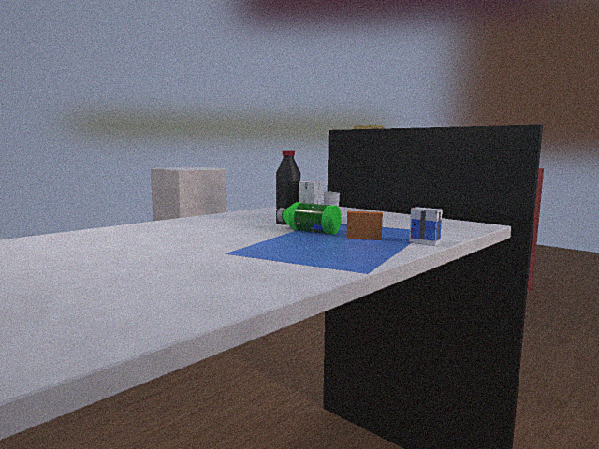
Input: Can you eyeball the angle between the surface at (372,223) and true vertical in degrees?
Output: 0°
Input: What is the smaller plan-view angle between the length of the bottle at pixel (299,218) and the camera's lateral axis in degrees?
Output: 32°
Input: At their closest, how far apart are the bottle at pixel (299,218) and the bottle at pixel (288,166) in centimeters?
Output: 3.0 centimeters
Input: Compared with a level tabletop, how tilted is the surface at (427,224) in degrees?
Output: 90°
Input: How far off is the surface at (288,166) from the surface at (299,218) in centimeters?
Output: 15.9 centimeters
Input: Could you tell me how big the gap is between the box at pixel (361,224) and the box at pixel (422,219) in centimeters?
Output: 5.5 centimeters
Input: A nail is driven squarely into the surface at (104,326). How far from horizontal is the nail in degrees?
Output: 90°
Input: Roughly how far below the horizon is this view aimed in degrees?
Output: 9°
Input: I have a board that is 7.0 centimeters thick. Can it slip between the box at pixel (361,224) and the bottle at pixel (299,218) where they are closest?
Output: no
